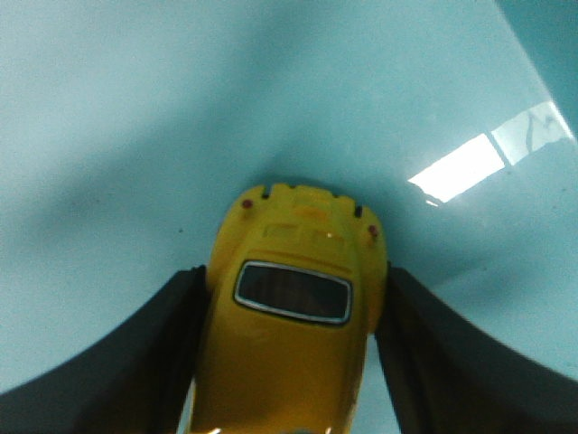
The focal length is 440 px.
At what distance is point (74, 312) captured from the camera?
14.6cm

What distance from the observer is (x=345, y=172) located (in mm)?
128

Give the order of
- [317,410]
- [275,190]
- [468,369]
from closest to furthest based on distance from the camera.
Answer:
[468,369], [317,410], [275,190]

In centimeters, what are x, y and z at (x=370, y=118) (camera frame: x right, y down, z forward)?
(2.3, -2.2, 12.5)

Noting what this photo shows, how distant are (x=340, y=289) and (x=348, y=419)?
2.8cm

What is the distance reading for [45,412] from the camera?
0.200 ft

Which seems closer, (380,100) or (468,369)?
(468,369)

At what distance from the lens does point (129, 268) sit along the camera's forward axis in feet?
0.462

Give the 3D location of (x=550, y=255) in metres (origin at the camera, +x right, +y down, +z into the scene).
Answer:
(0.075, 0.017, 0.128)

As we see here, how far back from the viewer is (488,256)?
0.130m

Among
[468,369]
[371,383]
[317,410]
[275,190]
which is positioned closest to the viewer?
[468,369]

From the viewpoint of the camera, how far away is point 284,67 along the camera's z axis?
0.124 meters

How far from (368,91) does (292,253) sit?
5.2cm

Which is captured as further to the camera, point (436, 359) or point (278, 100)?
point (278, 100)

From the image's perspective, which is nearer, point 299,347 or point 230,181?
point 299,347

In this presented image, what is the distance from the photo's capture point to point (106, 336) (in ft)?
0.273

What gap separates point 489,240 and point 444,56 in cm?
5.3

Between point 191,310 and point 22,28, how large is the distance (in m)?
0.096

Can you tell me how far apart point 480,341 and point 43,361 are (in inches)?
5.50

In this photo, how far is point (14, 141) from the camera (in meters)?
0.136

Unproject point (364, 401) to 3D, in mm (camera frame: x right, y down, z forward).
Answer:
(24, 65, 143)

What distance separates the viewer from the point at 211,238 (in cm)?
13.6

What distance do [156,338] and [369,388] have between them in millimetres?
84
